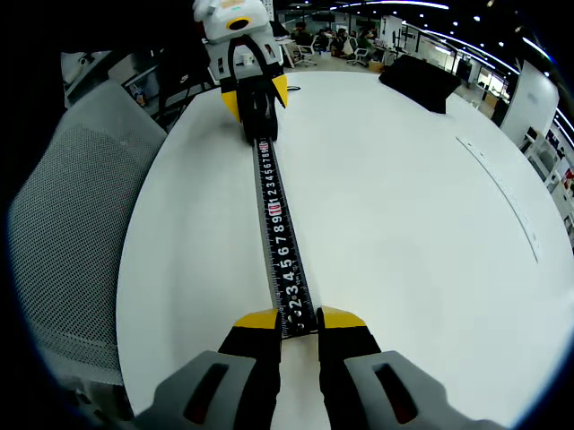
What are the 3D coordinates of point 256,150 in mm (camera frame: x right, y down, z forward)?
(-44, -82, 212)

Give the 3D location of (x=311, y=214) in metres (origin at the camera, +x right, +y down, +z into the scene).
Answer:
(0.016, -0.005, 0.171)

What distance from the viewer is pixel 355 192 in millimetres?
183

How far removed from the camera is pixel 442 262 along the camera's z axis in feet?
0.441

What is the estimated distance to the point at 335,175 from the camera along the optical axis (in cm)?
19.7

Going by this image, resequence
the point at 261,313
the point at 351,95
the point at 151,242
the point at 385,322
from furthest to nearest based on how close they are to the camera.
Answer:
1. the point at 351,95
2. the point at 151,242
3. the point at 385,322
4. the point at 261,313

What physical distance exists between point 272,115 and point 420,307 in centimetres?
25.5

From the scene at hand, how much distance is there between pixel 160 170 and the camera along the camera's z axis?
23.2 centimetres

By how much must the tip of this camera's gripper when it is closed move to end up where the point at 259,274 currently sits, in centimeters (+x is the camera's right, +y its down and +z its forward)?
(-3.1, -1.9, 1.7)

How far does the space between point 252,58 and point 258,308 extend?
1.336 m

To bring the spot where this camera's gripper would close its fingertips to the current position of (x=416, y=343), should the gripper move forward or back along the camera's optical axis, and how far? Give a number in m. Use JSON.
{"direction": "back", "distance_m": 0.024}

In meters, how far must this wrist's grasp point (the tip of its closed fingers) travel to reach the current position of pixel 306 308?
0.010

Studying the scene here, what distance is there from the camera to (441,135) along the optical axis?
0.839 feet

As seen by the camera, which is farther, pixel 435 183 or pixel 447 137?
pixel 447 137

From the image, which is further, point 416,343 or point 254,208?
point 254,208

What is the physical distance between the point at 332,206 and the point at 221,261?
11.0 cm

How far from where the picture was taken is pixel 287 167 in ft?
0.683

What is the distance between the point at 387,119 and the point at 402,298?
11.57 inches

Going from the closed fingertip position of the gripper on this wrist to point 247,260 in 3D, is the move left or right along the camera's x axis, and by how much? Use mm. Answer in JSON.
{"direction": "left", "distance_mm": 42}

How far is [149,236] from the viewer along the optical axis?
0.551 feet

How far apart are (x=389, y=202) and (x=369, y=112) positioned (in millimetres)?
215

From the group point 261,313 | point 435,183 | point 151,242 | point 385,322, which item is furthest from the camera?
point 435,183

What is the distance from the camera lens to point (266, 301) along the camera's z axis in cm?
13.1

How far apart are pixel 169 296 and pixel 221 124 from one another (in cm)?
28.5

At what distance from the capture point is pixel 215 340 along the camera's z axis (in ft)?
0.373

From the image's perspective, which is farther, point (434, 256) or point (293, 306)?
point (434, 256)

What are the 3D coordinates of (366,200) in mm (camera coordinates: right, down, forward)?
(71, -19, 177)
